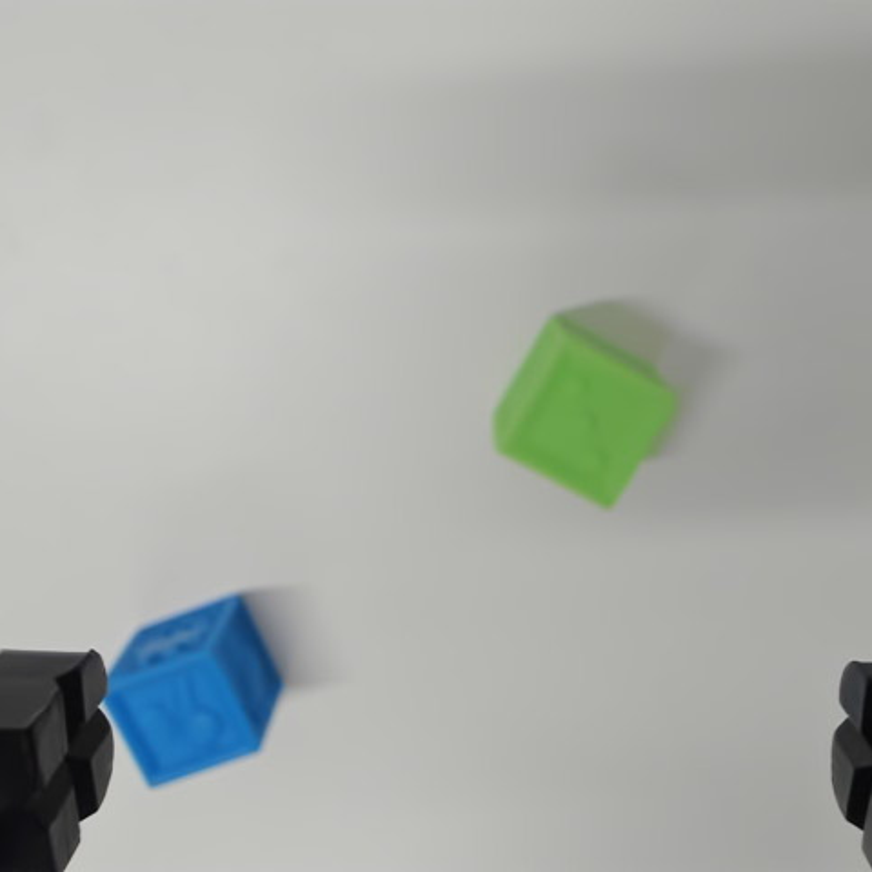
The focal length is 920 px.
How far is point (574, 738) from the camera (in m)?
0.467
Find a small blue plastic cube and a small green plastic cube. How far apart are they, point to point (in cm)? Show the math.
Small blue plastic cube: at (191, 689), depth ≈ 40.0 cm
Small green plastic cube: at (584, 409), depth ≈ 36.4 cm
Offset in the image plane ≈ 20.5 cm
Depth offset = 40.0 − 36.4 = 3.6 cm
Total distance = √(offset in the image plane² + depth offset²) = √(20.5² + 3.6²) = 20.8 cm
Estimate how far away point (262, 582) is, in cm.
44.1
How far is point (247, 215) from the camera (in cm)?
39.5
